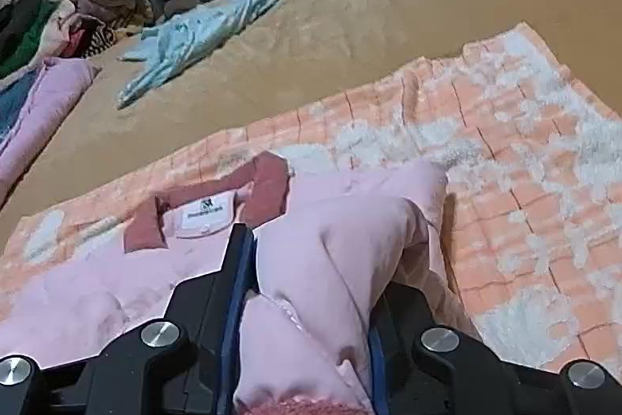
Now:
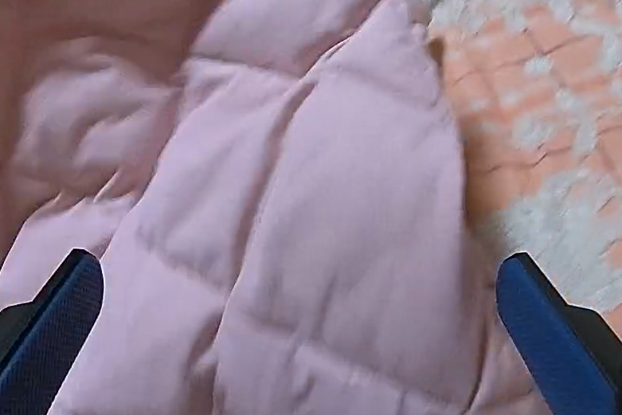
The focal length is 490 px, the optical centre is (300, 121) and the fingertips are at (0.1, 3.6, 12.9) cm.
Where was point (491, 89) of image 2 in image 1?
[486, 233]
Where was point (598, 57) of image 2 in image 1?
[557, 209]
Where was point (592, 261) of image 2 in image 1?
[540, 336]
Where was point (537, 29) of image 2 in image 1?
[519, 189]
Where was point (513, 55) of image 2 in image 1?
[502, 209]
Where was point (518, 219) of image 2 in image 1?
[498, 315]
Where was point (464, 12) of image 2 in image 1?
[470, 174]
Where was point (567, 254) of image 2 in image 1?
[527, 333]
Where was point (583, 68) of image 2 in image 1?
[546, 217]
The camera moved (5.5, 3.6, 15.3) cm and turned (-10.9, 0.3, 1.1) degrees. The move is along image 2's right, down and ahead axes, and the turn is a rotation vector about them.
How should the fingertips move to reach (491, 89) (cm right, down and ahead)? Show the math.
Same point in image 1: (486, 233)
Lens distortion: too large to triangulate
Depth: about 26.1 cm
Right of the camera: about 10.8 cm
Down from the camera: about -1.8 cm
Offset = (right, down, depth) - fingertips = (10.8, -1.8, 26.1) - (0.1, 3.6, 12.9) = (10.7, -5.4, 13.2) cm
Between the fingers? no
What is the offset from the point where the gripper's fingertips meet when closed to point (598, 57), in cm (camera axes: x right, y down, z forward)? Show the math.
Same point in image 1: (557, 209)
Lens distortion: too large to triangulate
Depth: about 23.9 cm
Right of the camera: about 16.9 cm
Down from the camera: about -3.6 cm
Offset = (right, down, depth) - fingertips = (16.9, -3.6, 23.9) - (0.1, 3.6, 12.9) = (16.8, -7.2, 11.0) cm
Between the fingers? no
